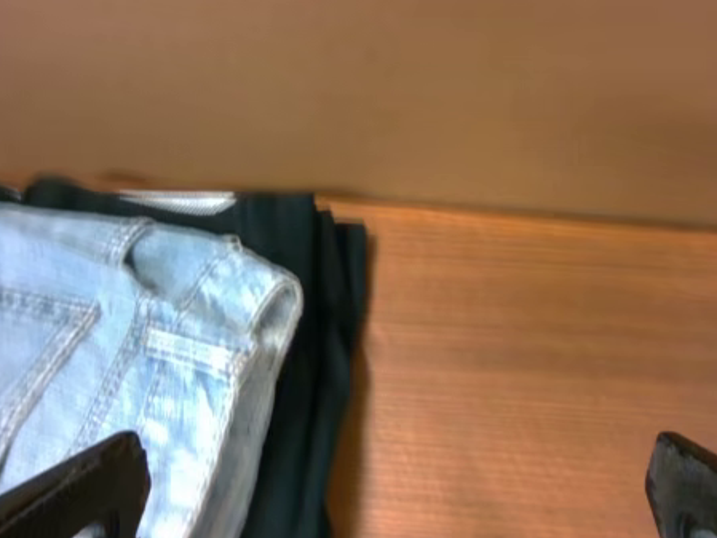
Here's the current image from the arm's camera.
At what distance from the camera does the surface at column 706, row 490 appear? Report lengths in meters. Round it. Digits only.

0.07

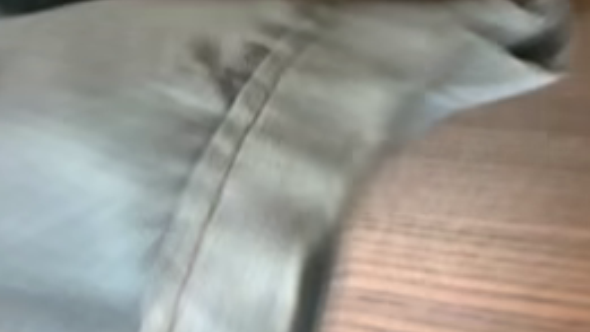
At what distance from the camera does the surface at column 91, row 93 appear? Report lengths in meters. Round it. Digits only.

0.30

